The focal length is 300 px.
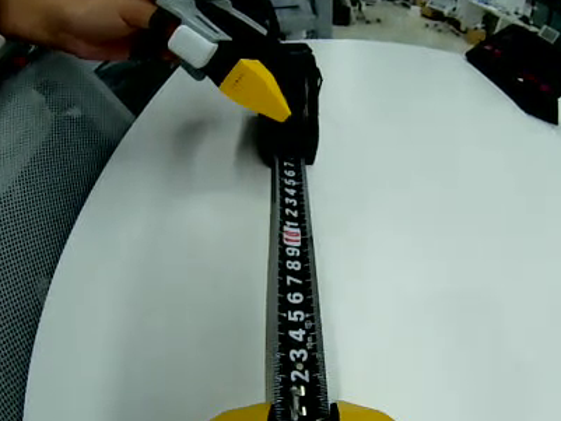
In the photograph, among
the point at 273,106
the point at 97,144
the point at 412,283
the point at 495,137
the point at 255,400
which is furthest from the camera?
the point at 97,144

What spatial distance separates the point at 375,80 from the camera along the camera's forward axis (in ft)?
1.106

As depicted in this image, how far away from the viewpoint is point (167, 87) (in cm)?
39.1

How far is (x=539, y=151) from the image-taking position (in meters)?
0.243

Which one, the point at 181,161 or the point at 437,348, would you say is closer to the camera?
the point at 437,348

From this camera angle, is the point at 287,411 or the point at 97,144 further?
the point at 97,144

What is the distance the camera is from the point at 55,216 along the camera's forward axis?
9.24 inches

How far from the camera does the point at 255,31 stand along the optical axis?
0.748 ft

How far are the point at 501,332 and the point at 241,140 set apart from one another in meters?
0.253

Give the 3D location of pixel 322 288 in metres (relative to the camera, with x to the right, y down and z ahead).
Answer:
(0.023, 0.044, 0.161)

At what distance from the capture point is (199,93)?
35.4 cm

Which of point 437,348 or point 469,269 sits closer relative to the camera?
point 437,348

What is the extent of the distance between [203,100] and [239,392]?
31.6 cm

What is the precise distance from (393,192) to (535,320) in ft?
0.453

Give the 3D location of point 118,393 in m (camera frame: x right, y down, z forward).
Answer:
(-0.096, 0.099, 0.127)

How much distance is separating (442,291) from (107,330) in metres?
0.210

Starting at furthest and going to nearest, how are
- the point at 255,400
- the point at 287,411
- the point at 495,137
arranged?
the point at 495,137, the point at 255,400, the point at 287,411

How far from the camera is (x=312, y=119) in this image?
213 millimetres

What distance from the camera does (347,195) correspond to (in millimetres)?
207

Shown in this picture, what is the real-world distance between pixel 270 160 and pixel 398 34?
3.530 metres

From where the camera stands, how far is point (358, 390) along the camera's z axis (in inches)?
4.80

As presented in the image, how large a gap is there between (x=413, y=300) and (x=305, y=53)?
0.183m

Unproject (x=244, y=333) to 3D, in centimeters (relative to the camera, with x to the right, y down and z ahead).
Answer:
(-2.0, 6.5, 14.8)
